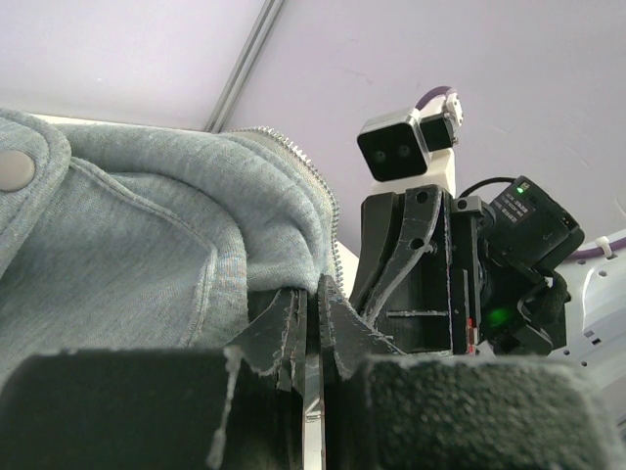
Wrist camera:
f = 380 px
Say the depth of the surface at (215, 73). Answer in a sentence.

In camera coordinates, the surface at (215, 73) has a depth of 32.4 in.

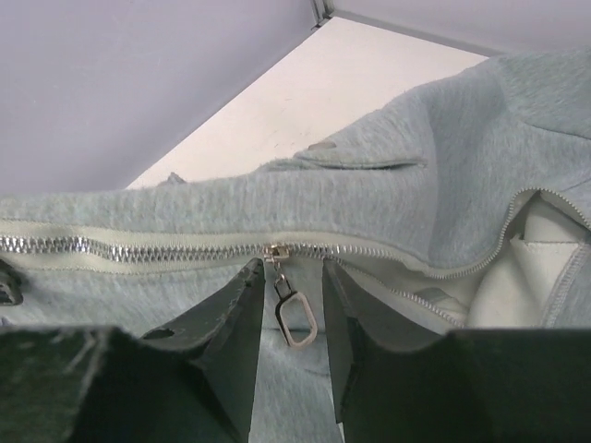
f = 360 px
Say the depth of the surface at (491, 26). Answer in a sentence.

In camera coordinates, the surface at (491, 26) has a depth of 19.0 in.

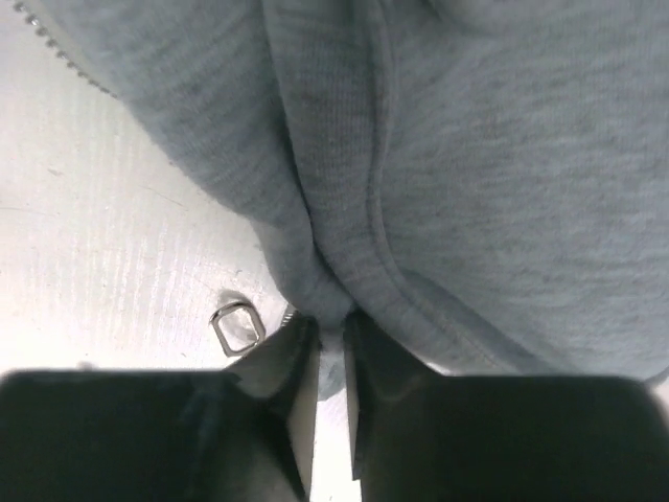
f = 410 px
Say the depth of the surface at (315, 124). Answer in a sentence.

In camera coordinates, the surface at (315, 124) has a depth of 4.2 in.

